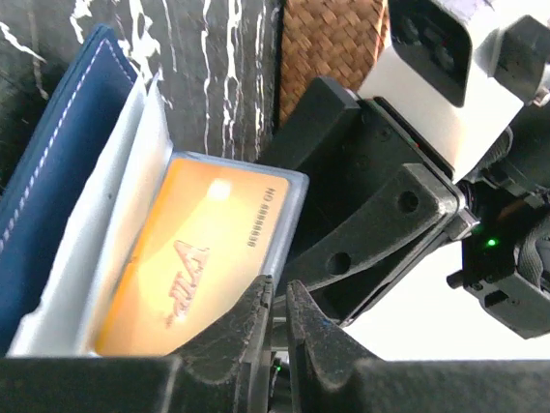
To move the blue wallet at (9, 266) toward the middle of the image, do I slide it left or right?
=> Right.
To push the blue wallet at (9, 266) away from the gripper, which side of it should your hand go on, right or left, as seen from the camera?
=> Right.
